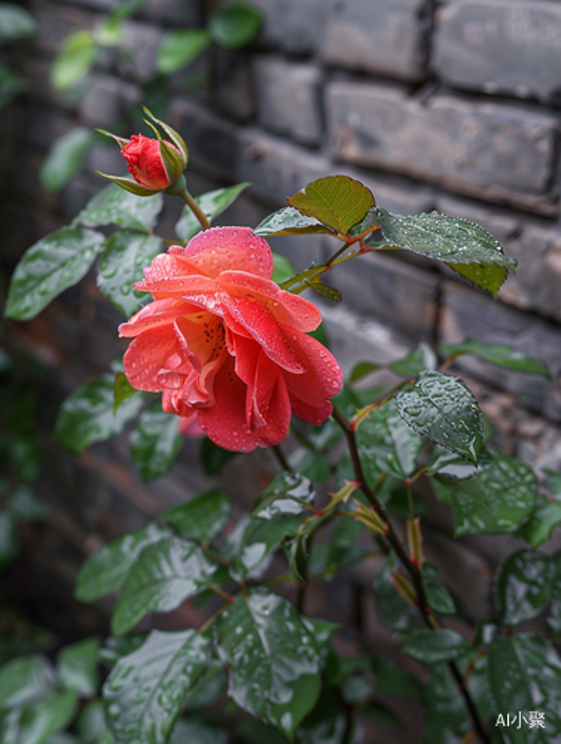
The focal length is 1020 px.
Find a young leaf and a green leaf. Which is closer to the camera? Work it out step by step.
Young leaf: at (450, 246), depth ≈ 33.9 cm
Green leaf: at (270, 659), depth ≈ 44.6 cm
Comparison: 33.9 < 44.6
Closer: young leaf
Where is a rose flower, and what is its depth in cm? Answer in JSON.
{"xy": [229, 344], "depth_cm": 35.1}
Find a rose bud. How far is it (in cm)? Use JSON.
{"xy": [151, 159], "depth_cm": 37.7}
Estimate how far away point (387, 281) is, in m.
0.624
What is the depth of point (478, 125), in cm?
53.2
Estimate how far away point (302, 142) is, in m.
0.642
